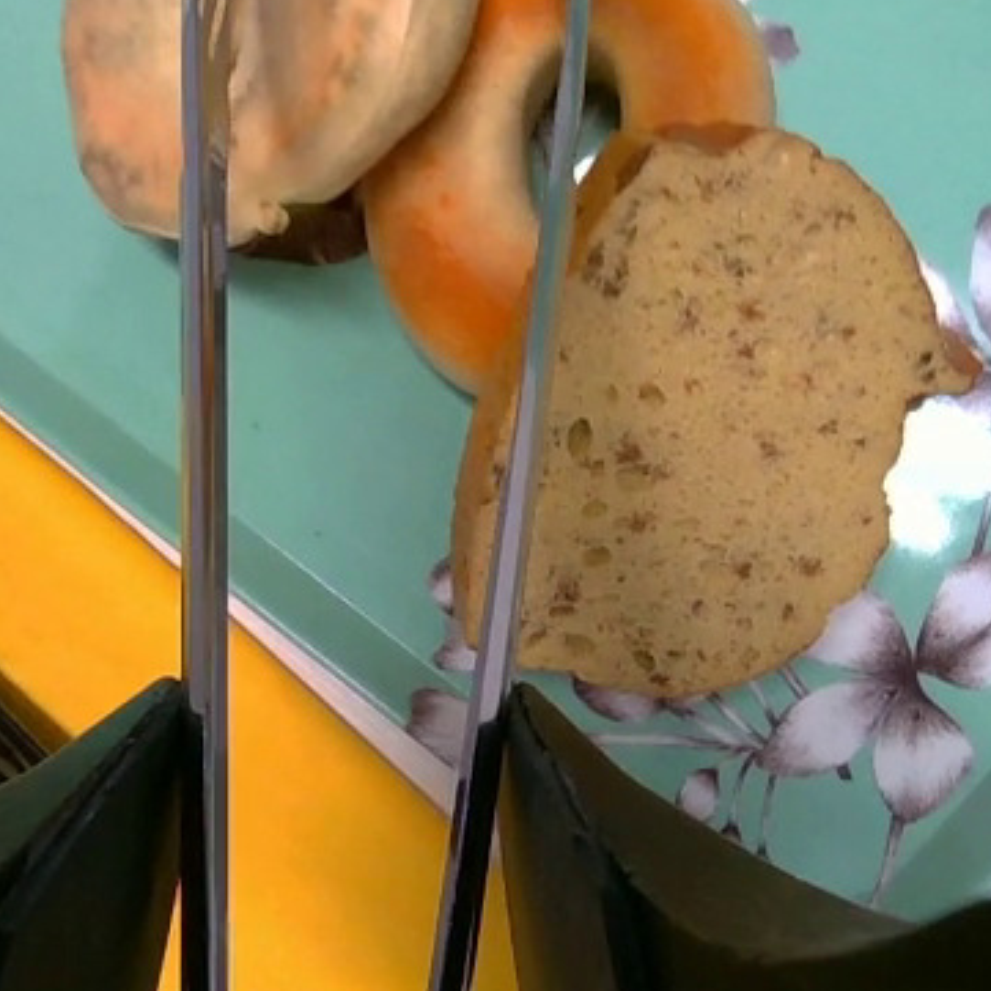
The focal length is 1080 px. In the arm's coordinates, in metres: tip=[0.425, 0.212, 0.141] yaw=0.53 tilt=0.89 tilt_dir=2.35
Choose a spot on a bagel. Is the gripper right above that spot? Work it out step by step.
Bagel: at (339, 53)
Going straight down, the gripper lands at: (503, 642)
Error right in the image: about -0.018 m
Error up in the image: about 0.113 m
Image right, in the arm's axes = (cos(yaw), sin(yaw)) = (cos(0.53), sin(0.53)) = (0.863, 0.506)
Image up, in the arm's axes = (-sin(yaw), cos(yaw)) = (-0.506, 0.863)
Move = error right * image right + error up * image up = -0.018 * (0.863, 0.506) + 0.113 * (-0.506, 0.863) = (-0.073, 0.088) m
Target = tip + move = (0.425, 0.212) + (-0.073, 0.088) = (0.352, 0.300) m
Length of the move = sqrt((-0.073)^2 + 0.088^2) = 0.114 m
Lined up (within 0.02 m)? 0.114 >= 0.02, so no
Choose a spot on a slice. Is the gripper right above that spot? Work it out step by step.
Slice: at (723, 407)
Going straight down, the gripper lands at: (503, 642)
Error right in the image: about 0.049 m
Error up in the image: about 0.049 m
Image right, in the arm's axes = (cos(yaw), sin(yaw)) = (cos(0.53), sin(0.53)) = (0.863, 0.506)
Image up, in the arm's axes = (-sin(yaw), cos(yaw)) = (-0.506, 0.863)
Move = error right * image right + error up * image up = 0.049 * (0.863, 0.506) + 0.049 * (-0.506, 0.863) = (0.017, 0.067) m
Target = tip + move = (0.425, 0.212) + (0.017, 0.067) = (0.442, 0.279) m
Length of the move = sqrt(0.017^2 + 0.067^2) = 0.069 m
Lined up (within 0.02 m)? 0.069 >= 0.02, so no
